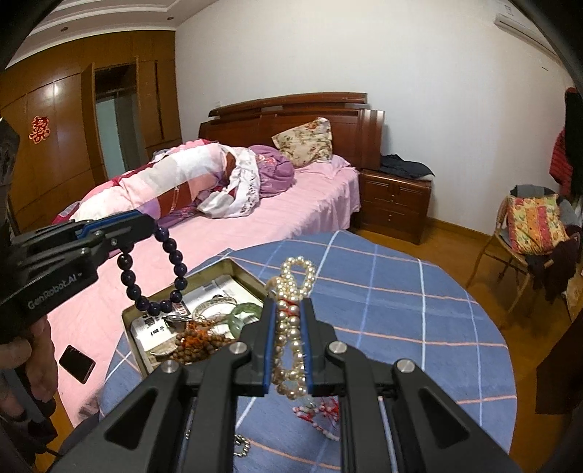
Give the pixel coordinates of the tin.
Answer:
(143,350)

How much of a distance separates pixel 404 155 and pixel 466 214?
2.457 ft

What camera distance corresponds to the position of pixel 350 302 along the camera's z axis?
12.39 inches

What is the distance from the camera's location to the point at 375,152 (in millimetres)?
1437

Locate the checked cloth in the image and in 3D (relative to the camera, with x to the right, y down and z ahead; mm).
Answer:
(401, 309), at (172, 90, 289)

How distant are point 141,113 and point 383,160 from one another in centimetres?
281.8

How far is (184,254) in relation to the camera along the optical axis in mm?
716

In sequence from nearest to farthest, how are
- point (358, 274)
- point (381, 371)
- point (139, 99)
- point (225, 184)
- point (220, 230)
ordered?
1. point (381, 371)
2. point (358, 274)
3. point (220, 230)
4. point (225, 184)
5. point (139, 99)

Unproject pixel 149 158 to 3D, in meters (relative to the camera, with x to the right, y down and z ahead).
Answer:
(-1.739, -1.163, 2.330)

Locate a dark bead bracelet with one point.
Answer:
(155, 271)

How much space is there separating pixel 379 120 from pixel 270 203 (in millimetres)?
1093

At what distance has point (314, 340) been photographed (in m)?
0.083

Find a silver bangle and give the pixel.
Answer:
(211,304)

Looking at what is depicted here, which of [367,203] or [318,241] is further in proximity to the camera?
[367,203]

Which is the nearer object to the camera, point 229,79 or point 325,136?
point 325,136

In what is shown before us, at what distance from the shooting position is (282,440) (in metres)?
0.162

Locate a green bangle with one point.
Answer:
[242, 313]

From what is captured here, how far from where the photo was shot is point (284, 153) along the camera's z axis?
155.7 cm

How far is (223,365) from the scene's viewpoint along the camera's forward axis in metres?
0.068

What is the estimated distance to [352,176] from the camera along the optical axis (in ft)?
4.578

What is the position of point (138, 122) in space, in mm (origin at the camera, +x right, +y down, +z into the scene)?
(-1879, -1627, 2069)

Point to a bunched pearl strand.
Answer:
[292, 320]

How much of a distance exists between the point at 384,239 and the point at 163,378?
5.483ft
